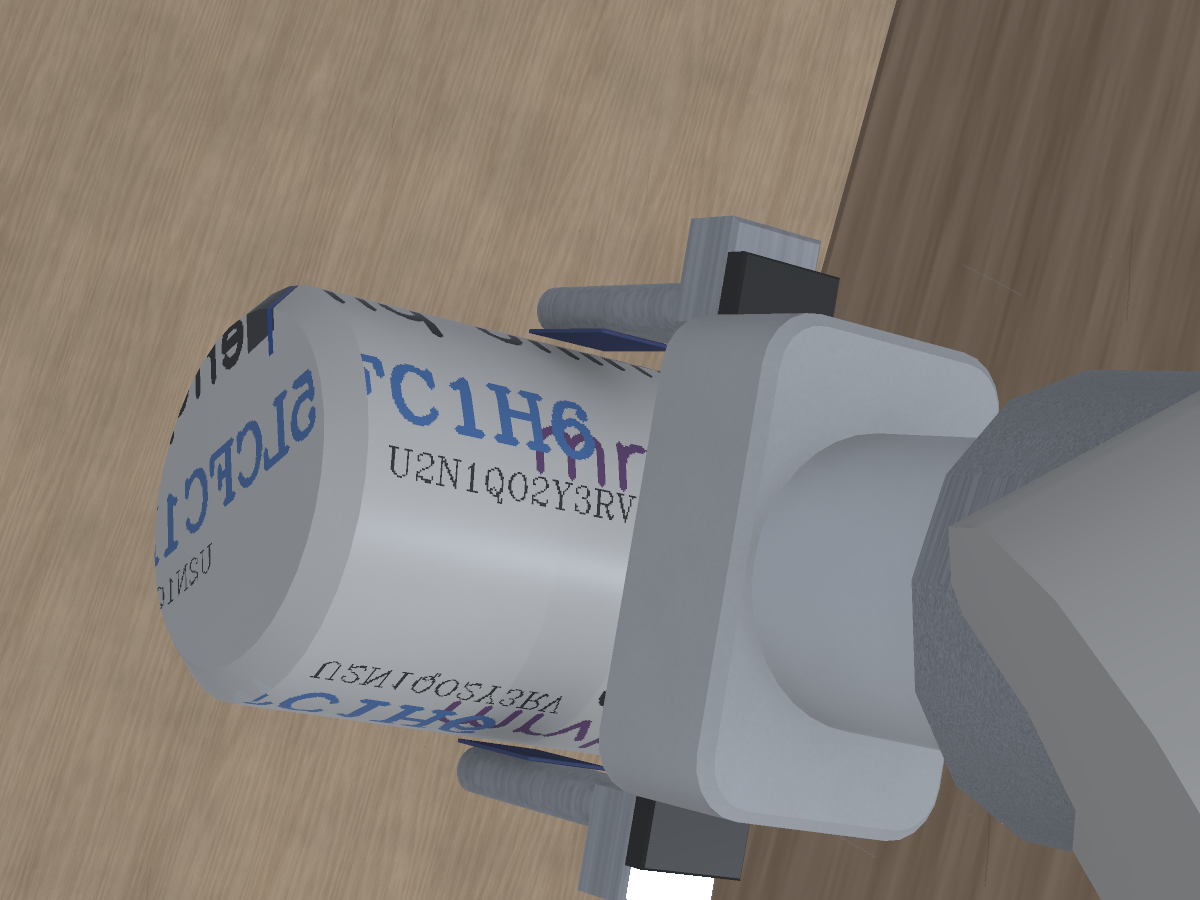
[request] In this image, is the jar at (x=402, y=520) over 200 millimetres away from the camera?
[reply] Yes.
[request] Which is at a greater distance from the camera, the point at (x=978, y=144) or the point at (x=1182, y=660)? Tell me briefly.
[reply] The point at (x=978, y=144), by depth.
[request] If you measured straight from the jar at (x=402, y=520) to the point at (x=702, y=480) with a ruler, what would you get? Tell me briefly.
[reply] Close to 68 millimetres.
